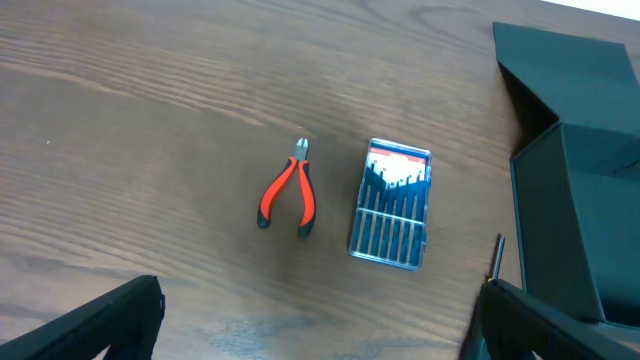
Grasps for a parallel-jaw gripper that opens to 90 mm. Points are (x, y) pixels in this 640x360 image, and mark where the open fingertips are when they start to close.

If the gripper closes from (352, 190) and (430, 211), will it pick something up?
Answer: Yes

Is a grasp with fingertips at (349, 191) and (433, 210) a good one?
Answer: Yes

